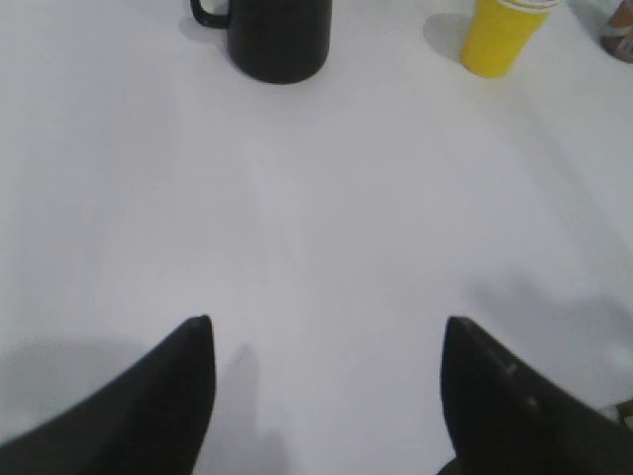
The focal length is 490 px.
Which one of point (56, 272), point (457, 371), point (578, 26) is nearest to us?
point (457, 371)

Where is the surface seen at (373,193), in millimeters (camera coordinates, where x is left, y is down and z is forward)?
(-43, -20, 368)

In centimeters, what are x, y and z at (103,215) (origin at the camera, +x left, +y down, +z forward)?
(14.5, -0.3, 33.3)

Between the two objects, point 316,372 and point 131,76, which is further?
point 131,76

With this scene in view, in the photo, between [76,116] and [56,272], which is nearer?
[56,272]

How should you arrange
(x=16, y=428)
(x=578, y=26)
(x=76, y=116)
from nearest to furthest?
(x=16, y=428), (x=76, y=116), (x=578, y=26)

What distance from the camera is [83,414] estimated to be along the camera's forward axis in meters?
0.076

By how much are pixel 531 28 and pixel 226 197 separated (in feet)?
0.945

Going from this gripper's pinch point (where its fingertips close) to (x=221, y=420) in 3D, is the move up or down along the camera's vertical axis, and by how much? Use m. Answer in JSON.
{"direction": "down", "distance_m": 0.078}

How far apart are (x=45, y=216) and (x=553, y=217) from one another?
0.363 meters

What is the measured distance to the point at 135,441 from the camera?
7.3cm

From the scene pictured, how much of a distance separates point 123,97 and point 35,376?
223 millimetres

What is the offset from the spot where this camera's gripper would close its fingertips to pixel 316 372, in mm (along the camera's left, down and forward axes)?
(3, 59, 169)

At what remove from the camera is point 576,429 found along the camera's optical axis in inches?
2.84

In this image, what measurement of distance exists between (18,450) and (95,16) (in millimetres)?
467

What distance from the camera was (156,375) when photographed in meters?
0.088

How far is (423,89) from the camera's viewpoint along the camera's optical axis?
1.438 feet

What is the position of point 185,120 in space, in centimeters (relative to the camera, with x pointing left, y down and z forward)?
(10.5, -8.0, 38.9)

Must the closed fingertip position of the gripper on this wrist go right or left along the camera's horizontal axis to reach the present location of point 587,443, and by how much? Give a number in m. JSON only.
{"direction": "right", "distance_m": 0.035}

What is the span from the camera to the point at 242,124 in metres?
0.392

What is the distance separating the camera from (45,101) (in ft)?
1.262

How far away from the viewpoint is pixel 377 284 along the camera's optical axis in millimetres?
325

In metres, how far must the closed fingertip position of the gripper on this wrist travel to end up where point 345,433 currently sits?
0.176

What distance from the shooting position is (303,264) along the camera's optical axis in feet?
1.076

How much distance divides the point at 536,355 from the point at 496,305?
1.51 inches

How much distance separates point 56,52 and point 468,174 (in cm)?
35.7
